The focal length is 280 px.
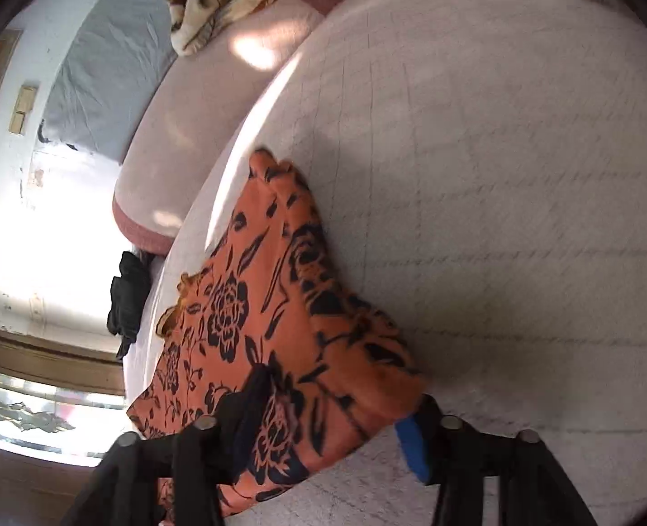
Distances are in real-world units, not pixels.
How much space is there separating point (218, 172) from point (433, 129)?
13.47 inches

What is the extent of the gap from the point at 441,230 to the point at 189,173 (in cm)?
58.5

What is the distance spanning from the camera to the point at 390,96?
181 mm

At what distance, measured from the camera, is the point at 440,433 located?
64mm

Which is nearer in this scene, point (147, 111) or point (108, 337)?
point (147, 111)

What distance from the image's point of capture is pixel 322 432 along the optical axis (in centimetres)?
8.5

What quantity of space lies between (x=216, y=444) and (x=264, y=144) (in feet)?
1.00

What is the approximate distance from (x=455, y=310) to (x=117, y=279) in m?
0.74

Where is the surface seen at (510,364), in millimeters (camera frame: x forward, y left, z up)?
(95, -82, -42)

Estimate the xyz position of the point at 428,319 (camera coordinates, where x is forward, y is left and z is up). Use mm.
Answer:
(128, -52, -27)

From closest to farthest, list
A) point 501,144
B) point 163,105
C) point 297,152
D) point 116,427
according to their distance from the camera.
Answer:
point 501,144
point 297,152
point 163,105
point 116,427

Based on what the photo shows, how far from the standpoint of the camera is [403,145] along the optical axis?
0.535ft

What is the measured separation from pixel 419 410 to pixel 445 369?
0.154ft

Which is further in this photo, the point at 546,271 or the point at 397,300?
the point at 397,300

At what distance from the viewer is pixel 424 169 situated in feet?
0.49

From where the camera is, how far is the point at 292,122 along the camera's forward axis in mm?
266

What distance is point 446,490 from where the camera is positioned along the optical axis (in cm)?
4.3

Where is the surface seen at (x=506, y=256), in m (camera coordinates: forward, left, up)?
(0.108, -0.084, 0.005)

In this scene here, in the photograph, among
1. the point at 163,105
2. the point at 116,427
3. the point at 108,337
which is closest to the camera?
the point at 163,105

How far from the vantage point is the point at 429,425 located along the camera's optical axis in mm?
69

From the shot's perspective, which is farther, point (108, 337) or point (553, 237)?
point (108, 337)

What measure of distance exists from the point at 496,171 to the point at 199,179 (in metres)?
0.60

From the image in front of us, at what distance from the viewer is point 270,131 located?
298 millimetres
